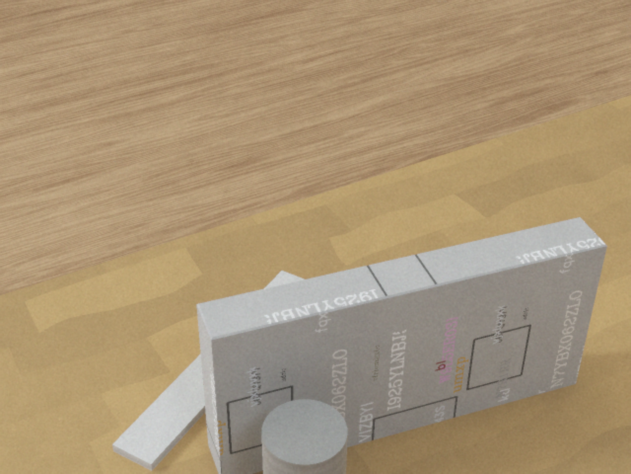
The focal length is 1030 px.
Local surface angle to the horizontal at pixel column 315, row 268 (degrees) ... 0
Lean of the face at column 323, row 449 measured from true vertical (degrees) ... 90
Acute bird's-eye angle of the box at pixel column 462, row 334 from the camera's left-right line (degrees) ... 20
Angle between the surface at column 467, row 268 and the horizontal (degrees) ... 0
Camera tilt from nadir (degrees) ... 52
